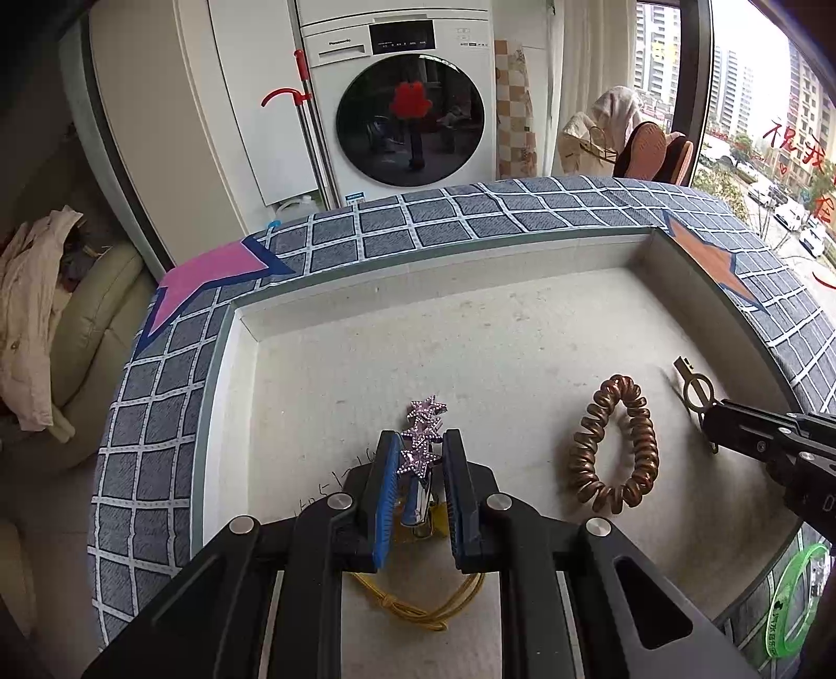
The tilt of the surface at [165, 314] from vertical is 90 deg.
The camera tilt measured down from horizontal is 50 deg.
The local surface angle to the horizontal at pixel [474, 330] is 0 deg.
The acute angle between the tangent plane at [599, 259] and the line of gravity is 8 deg.
